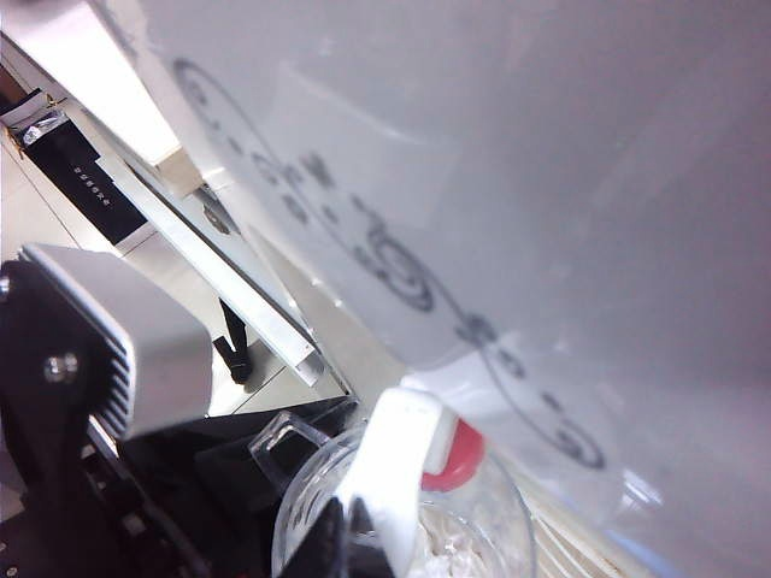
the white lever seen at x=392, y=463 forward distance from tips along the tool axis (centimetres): 0.8
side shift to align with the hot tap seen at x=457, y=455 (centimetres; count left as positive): -2.4
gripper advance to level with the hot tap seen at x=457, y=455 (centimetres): 2.7
